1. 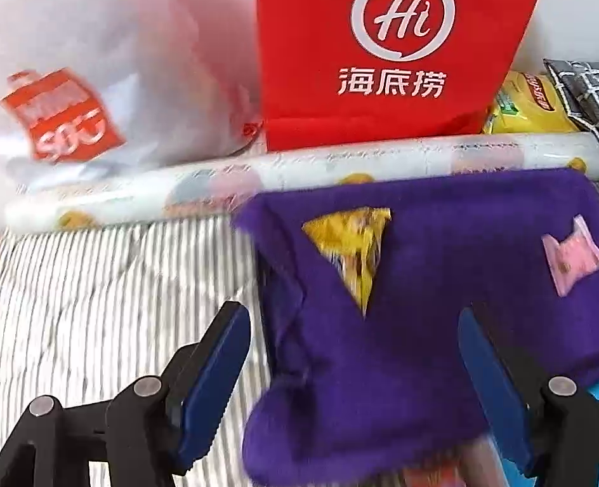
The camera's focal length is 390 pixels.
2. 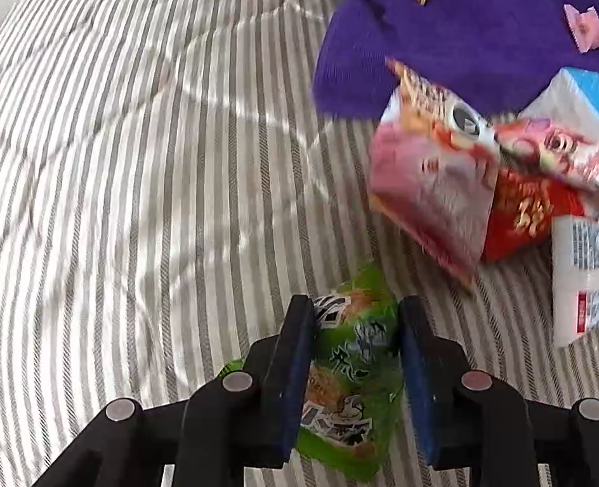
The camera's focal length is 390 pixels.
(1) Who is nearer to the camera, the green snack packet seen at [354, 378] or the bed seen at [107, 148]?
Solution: The green snack packet is closer.
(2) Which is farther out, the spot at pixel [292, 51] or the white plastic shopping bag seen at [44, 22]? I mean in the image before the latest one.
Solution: The spot at pixel [292, 51].
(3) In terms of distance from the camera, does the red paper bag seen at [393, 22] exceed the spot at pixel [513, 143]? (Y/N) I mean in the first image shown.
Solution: N
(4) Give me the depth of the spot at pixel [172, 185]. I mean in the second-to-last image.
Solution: It's 30.1 cm away.
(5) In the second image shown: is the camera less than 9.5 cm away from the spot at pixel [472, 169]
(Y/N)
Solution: N
